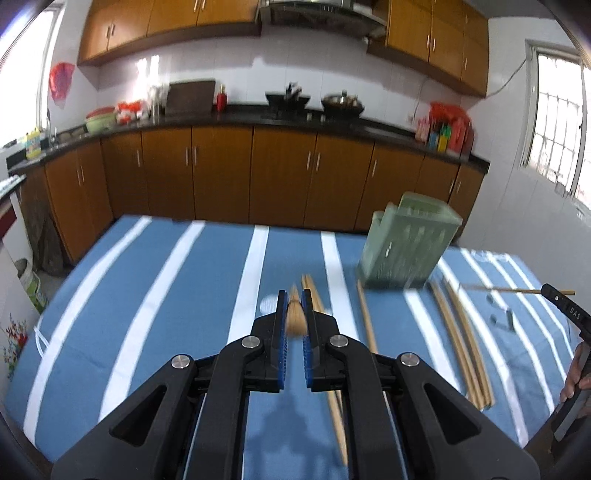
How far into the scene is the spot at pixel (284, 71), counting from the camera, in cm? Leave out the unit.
142.9
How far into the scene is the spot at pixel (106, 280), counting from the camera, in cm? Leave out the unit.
26.3
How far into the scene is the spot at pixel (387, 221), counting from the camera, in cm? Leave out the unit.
27.4
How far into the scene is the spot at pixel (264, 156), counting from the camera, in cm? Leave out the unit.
128.6
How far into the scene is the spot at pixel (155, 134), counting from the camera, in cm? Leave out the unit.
111.0
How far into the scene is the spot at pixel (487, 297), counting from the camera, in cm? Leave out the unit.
34.2
